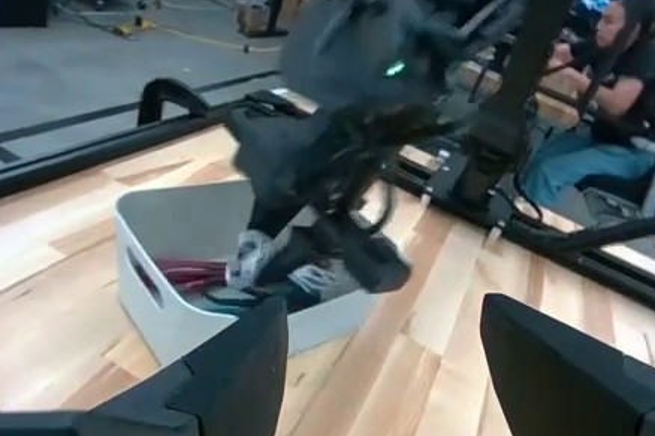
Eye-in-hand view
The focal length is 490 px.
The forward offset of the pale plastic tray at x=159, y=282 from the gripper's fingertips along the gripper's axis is 16.7cm.
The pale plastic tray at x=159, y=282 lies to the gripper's left.
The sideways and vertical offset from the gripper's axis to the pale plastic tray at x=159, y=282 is 12.0cm to the left and 7.2cm down.
